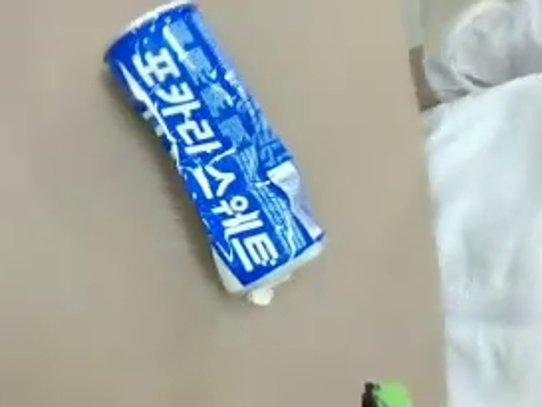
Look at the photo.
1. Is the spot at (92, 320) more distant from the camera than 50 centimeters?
no
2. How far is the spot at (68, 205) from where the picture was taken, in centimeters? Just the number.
31.2
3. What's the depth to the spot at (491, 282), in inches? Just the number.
15.0
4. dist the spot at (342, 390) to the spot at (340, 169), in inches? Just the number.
4.5
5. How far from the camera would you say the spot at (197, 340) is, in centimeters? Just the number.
32.6
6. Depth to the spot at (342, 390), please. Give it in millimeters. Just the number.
355
